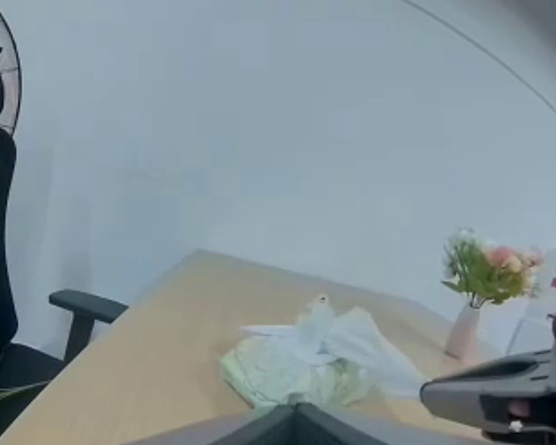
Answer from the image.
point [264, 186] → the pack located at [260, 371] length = 0.863 m
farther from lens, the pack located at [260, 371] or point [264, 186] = point [264, 186]
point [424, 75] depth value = 1.117 m
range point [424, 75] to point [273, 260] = 1.072 m
